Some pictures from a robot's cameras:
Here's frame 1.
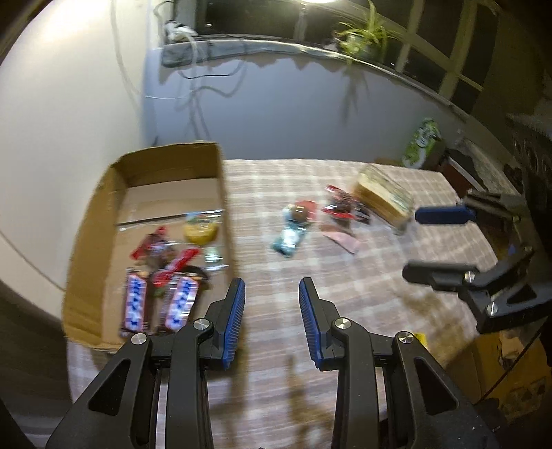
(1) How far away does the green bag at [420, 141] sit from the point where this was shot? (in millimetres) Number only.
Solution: 767
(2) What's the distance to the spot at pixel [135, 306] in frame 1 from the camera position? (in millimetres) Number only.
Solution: 158
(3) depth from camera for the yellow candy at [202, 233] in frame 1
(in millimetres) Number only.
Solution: 230
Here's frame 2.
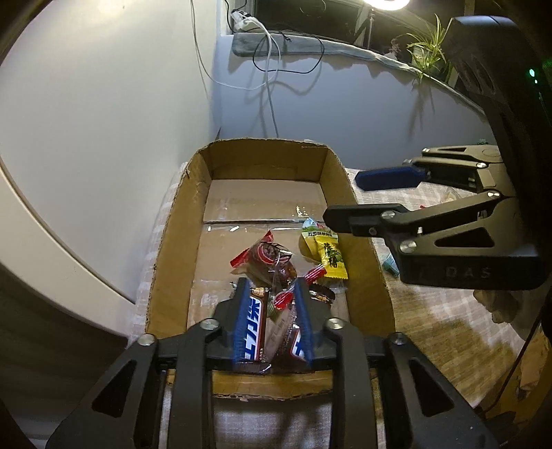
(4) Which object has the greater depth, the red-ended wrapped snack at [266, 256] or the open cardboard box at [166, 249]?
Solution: red-ended wrapped snack
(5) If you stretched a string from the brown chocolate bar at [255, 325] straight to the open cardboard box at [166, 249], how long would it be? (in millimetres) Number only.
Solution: 94
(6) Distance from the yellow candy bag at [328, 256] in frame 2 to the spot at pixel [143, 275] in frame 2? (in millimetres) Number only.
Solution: 208
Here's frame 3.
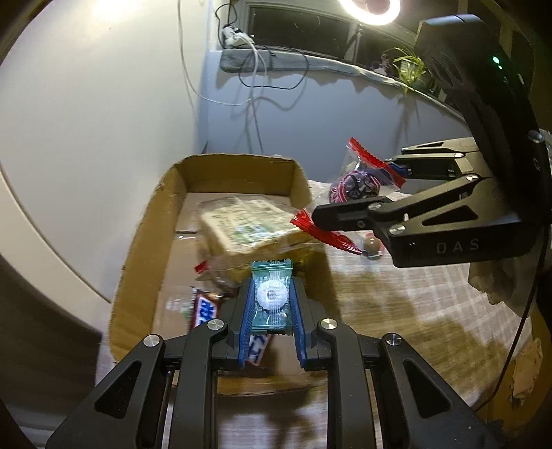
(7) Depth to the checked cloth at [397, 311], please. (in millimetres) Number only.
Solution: 209
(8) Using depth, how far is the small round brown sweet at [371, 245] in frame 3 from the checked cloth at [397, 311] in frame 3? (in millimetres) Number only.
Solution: 93
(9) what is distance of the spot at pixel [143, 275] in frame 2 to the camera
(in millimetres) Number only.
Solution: 213
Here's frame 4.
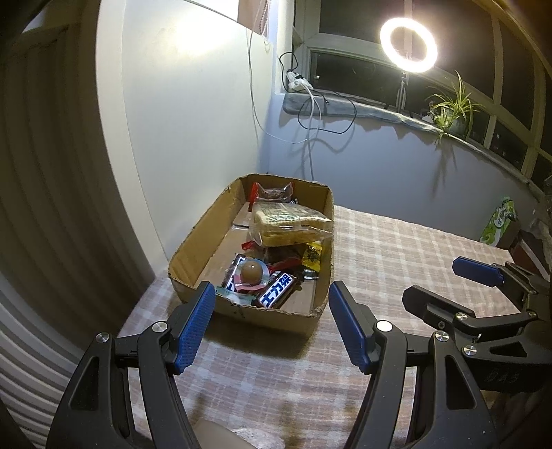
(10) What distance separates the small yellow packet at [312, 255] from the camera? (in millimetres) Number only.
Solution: 283
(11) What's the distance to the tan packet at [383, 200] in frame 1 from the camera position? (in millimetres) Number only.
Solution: 296
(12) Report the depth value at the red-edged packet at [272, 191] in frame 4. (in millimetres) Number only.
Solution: 368
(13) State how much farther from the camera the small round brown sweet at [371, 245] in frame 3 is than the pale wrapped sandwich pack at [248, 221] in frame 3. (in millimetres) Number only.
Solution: 77
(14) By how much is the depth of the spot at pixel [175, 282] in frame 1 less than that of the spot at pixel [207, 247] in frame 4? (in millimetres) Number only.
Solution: 105
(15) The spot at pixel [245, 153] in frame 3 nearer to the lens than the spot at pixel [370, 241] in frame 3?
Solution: no
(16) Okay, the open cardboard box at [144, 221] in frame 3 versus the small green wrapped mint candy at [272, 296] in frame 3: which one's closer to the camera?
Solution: small green wrapped mint candy
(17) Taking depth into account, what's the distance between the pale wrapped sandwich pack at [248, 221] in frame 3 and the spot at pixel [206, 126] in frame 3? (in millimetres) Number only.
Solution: 590
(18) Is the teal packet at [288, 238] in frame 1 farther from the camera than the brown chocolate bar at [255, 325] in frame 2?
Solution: yes
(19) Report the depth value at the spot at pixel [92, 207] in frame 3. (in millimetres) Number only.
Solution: 166
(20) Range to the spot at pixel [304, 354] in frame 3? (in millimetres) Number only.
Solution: 69
